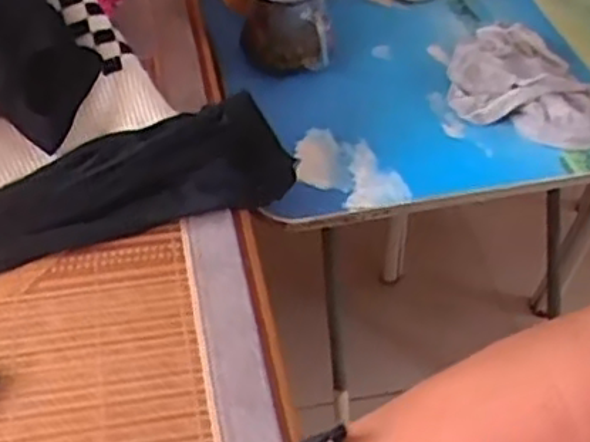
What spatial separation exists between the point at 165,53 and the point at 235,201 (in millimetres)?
228

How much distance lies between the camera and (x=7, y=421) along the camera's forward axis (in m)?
0.512

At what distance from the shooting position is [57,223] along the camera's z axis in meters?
0.614

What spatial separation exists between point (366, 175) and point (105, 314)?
0.290 metres

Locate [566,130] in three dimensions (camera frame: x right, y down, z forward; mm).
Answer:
(257, -86, 775)

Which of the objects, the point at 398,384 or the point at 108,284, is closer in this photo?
the point at 108,284

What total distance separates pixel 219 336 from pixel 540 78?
42.1cm

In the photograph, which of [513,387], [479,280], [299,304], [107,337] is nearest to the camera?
[513,387]

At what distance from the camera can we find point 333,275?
48.10 inches

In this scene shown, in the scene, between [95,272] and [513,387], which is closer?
[513,387]

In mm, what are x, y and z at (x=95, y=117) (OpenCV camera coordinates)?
(-167, -87, 683)

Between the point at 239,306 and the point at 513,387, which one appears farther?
the point at 239,306

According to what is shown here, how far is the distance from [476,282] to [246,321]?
809 mm

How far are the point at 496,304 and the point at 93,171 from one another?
0.892m

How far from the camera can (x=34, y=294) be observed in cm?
58.5

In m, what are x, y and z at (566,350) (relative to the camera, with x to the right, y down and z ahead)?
(0.125, 0.060, 0.380)

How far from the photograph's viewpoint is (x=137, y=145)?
0.652 metres

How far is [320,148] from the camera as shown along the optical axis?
77.3 cm

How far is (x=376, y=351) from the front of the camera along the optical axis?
1.317 meters

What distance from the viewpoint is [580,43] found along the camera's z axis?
886mm

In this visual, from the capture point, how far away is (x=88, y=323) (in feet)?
1.863

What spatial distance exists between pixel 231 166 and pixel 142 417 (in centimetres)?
22.7

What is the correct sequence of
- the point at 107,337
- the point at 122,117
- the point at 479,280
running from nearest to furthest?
the point at 107,337, the point at 122,117, the point at 479,280
